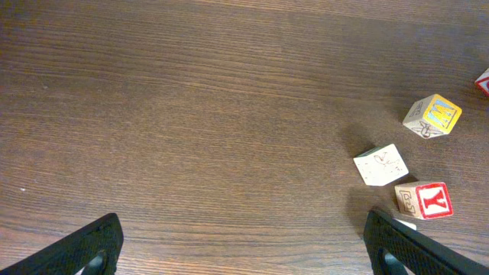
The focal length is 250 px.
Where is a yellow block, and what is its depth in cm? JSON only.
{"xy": [444, 111], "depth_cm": 23.9}
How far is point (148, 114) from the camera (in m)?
0.268
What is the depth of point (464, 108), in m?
0.274
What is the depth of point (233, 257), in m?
0.244
